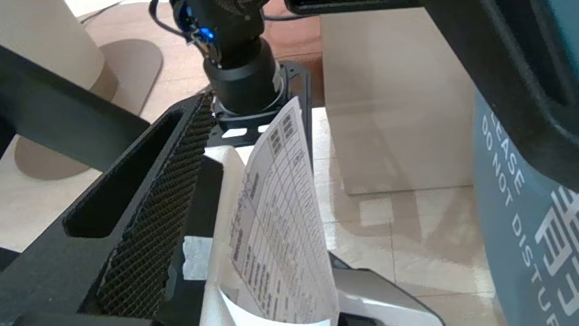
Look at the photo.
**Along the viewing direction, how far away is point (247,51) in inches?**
approx. 21.1 inches

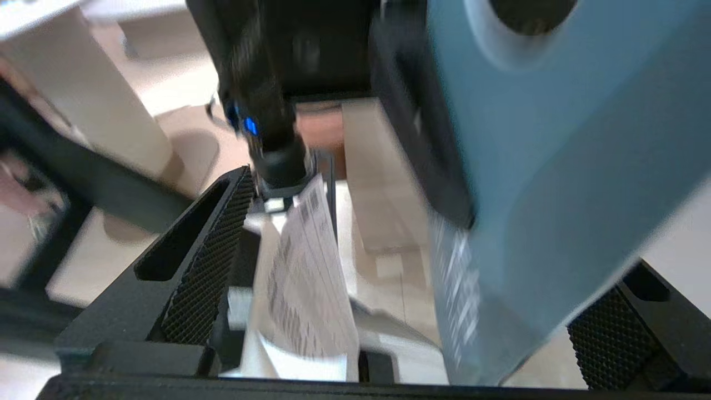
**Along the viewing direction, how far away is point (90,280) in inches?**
approx. 47.4 inches

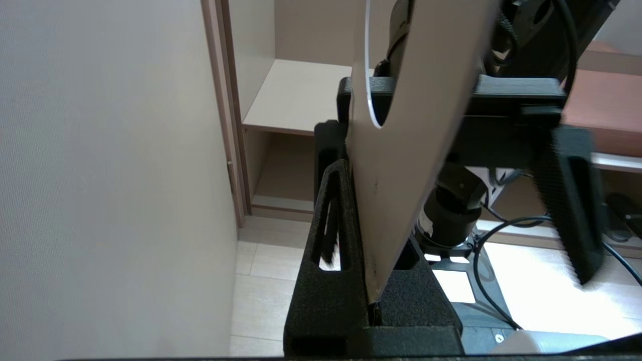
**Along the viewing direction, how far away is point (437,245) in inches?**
approx. 17.4 inches

